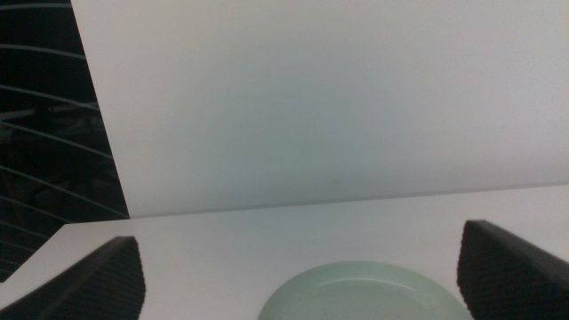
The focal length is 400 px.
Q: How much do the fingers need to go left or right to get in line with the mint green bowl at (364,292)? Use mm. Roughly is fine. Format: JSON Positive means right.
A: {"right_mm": 76}
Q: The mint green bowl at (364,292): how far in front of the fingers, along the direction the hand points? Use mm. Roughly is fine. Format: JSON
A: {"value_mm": 224}
